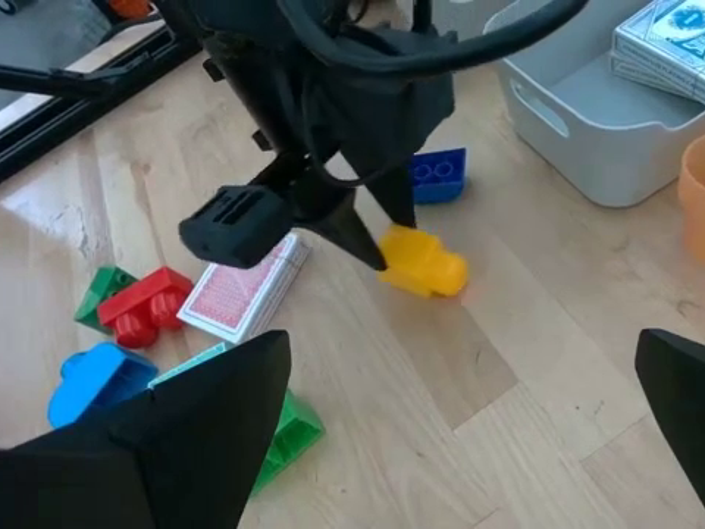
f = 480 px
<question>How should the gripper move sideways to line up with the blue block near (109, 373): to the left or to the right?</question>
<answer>left</answer>
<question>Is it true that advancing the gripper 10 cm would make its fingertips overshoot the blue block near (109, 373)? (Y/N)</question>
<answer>N</answer>
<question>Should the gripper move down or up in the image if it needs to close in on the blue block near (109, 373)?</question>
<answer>down</answer>
